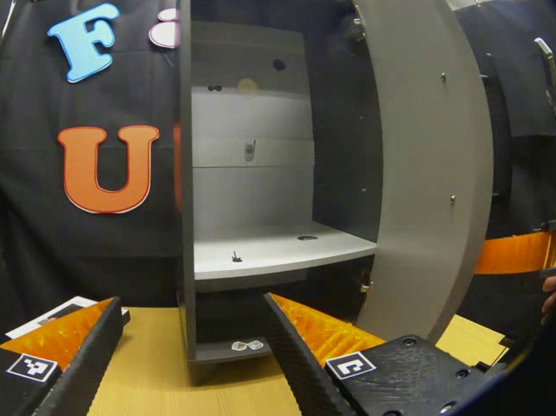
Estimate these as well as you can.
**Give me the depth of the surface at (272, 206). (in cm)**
69.3 centimetres or so.

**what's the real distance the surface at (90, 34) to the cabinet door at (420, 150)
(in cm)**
About 100.8 centimetres.

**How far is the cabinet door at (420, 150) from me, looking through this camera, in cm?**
40.6 centimetres, roughly.

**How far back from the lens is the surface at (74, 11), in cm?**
The surface at (74, 11) sits about 53.6 centimetres away.

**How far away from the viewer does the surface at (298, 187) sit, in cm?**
Looks like 71.7 centimetres.

